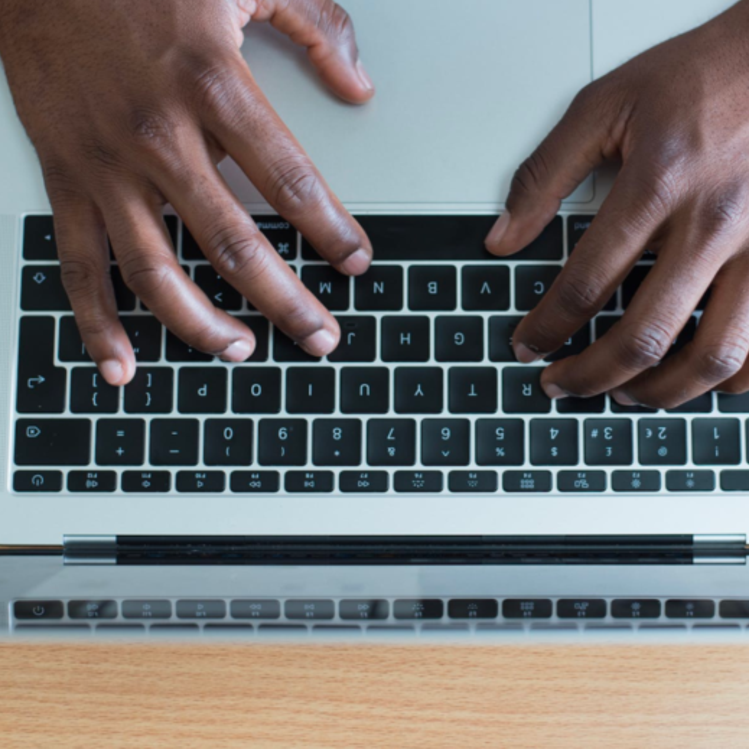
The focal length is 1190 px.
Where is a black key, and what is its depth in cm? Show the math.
Location: (39, 368)
Edge pixels: (35, 316), (42, 412)
Size in pixels = √((42 - 35)² + (412 - 316)²) = 96 px
Actual size ≈ 3.3 cm
Distance = focal length × actual size / size in pixels = 1190 × 3.3 / 96 = 40.9 cm
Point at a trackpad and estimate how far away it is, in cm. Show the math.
Location: (433, 88)
Edge pixels: (222, 166), (589, 45)
Size in pixels = √((589 - 222)² + (166 - 45)²) = 386 px
Actual size ≈ 13.5 cm
Distance = focal length × actual size / size in pixels = 1190 × 13.5 / 386 = 41.6 cm
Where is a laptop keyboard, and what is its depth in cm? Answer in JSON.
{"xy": [370, 388], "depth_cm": 40.5}
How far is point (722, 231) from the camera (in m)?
0.39
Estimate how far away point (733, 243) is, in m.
0.39
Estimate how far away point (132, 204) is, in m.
0.40
